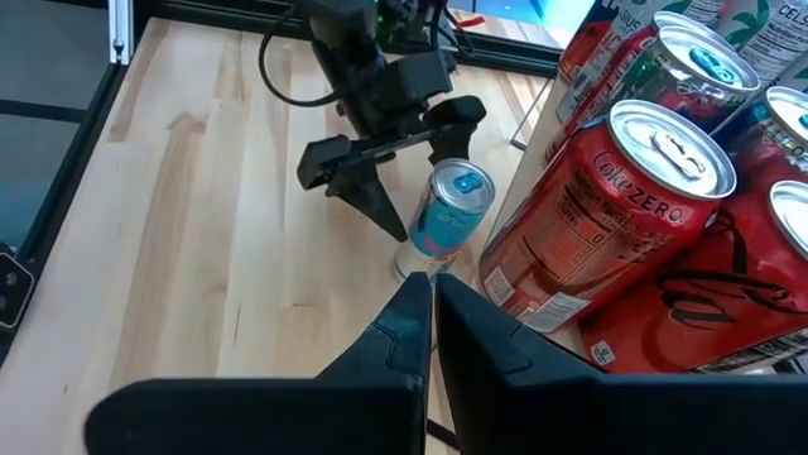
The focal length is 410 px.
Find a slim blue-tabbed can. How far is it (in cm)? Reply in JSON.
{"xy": [458, 191], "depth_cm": 31.3}
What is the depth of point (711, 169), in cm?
15.8
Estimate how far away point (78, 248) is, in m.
0.35
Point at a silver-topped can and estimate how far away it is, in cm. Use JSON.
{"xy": [688, 75], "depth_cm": 18.5}
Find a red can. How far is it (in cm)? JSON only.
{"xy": [619, 207], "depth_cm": 15.6}
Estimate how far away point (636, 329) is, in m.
0.20
